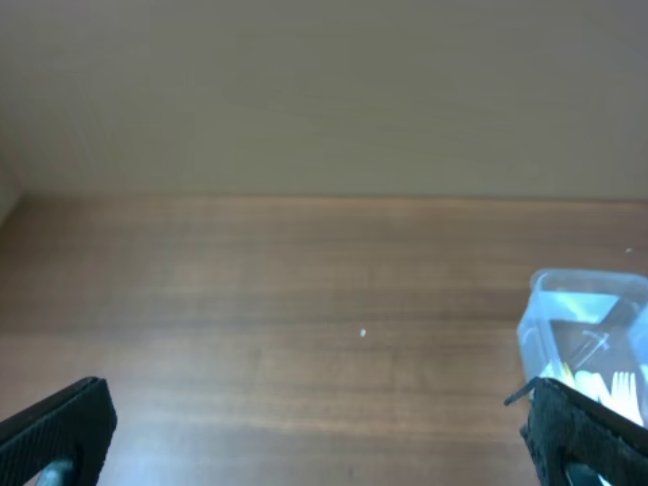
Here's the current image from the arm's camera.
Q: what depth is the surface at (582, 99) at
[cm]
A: 58.0 cm
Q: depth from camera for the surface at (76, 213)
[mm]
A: 730 mm
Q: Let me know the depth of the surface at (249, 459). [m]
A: 0.462 m
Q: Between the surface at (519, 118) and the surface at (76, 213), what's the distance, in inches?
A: 27.9 in
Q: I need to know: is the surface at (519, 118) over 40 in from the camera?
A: No
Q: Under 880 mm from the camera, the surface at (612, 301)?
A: Yes
